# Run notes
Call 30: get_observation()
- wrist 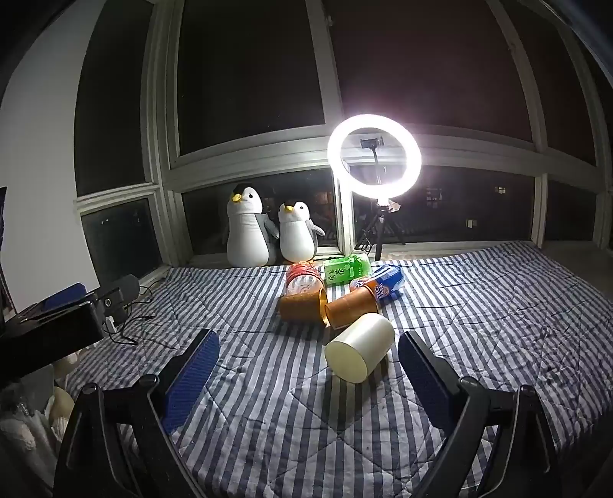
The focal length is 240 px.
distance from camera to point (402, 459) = 0.19 m
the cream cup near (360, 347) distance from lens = 0.30 m
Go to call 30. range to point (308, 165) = 0.76 m
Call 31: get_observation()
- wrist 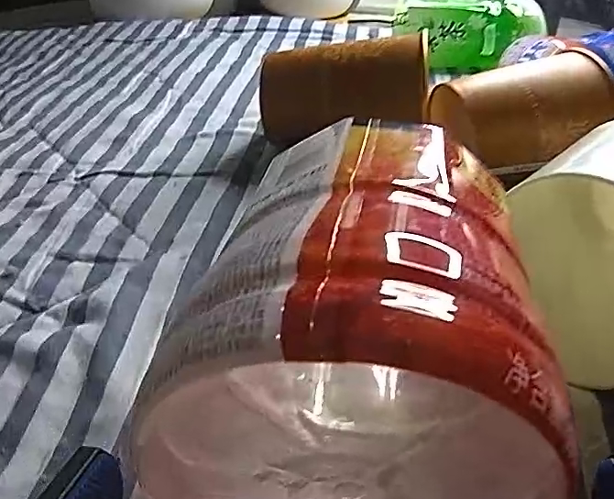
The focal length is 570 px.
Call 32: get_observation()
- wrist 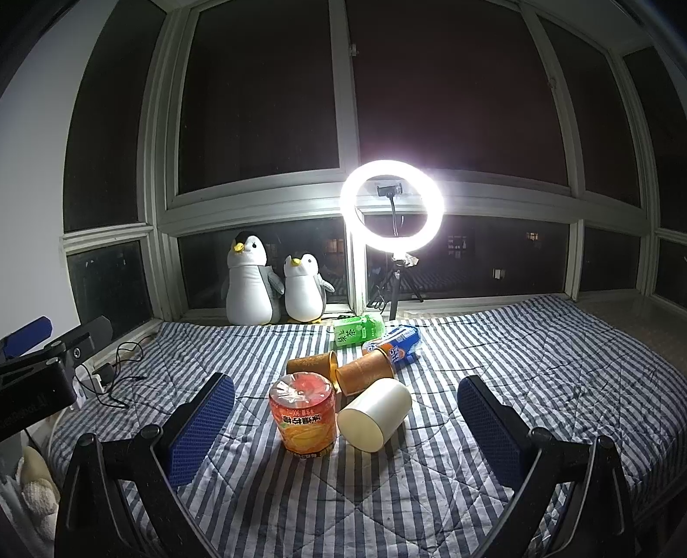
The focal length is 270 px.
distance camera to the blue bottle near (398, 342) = 0.53 m
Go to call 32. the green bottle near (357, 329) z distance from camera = 0.64 m
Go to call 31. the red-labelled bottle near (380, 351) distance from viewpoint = 0.08 m
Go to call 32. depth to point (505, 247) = 0.86 m
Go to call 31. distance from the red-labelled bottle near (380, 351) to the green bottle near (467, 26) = 0.41 m
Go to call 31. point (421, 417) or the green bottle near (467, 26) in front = Point (421, 417)
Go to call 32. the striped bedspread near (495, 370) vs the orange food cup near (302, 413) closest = The orange food cup
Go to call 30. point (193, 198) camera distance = 0.92 m
